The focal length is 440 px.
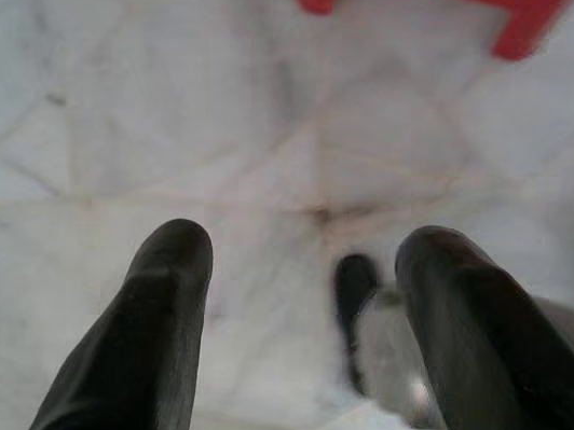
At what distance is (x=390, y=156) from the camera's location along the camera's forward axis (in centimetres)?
63.9

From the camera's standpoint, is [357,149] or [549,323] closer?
[549,323]

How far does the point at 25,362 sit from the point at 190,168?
0.413 meters

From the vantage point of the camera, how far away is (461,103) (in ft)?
2.079

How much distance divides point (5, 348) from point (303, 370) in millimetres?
482

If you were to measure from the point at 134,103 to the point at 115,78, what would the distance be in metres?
0.053

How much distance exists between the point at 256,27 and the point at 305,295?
40.6 centimetres

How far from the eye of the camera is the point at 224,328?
651 mm

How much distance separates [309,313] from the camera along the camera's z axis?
640 mm

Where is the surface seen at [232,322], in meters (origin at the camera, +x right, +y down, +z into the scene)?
(-0.081, 0.161, 0.651)

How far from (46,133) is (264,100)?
0.355 meters

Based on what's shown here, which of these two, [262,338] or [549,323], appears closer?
[549,323]

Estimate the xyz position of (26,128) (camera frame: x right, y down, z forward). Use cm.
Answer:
(-42.1, -13.9, 70.3)

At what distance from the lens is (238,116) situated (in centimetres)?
66.2

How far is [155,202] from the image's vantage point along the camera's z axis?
0.671 m

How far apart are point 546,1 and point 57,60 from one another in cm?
68.7

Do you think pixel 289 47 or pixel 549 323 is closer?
pixel 549 323

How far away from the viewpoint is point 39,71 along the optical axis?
71.0cm

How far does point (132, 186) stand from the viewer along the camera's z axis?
0.675 metres

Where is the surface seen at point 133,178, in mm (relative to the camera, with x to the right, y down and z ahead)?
(-237, -56, 676)

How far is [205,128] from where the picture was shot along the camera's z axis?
0.667 metres
